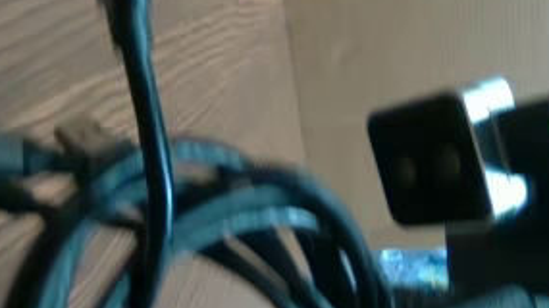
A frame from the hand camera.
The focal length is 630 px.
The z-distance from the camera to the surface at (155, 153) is 11.4 centimeters.
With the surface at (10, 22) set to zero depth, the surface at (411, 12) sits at 59.1 centimeters.
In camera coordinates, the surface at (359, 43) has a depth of 88.4 centimeters.
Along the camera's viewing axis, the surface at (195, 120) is 48.9 centimeters out.
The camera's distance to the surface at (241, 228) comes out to 13.6 centimeters.
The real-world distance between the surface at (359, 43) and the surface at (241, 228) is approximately 77.7 centimeters.
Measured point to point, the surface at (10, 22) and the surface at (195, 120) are 23.0 centimeters apart.
